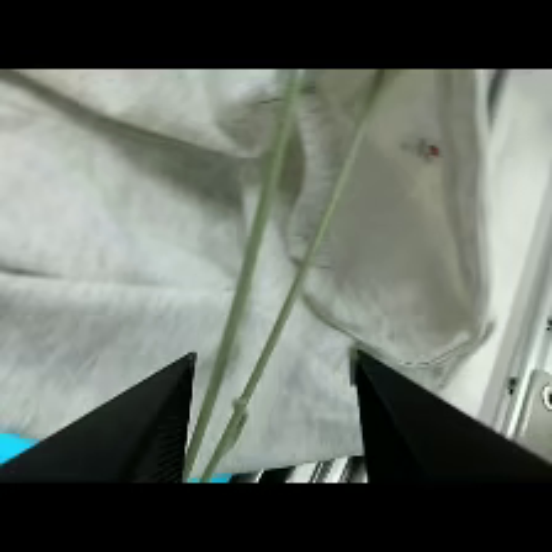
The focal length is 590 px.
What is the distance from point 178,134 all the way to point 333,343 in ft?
0.49

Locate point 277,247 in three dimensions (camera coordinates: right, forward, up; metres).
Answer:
(0.011, 0.327, 0.021)

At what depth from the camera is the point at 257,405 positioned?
0.991 ft

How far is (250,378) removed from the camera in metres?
0.30

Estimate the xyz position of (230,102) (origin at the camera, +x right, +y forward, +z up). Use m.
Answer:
(-0.016, 0.343, 0.106)

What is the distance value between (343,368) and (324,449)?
0.04 meters

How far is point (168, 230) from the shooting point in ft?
1.07

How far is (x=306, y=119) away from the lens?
0.34m

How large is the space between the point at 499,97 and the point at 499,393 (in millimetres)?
230

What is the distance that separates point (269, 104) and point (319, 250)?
9.0 cm

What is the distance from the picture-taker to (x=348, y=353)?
0.33m

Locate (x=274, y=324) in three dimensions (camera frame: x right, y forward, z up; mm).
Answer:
(9, 306, -20)

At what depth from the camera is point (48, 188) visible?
307mm

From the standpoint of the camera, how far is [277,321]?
0.30 metres

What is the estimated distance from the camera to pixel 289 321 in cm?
31.1

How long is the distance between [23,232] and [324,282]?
161 mm

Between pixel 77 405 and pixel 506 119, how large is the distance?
1.235ft

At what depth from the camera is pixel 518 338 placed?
40.3 centimetres
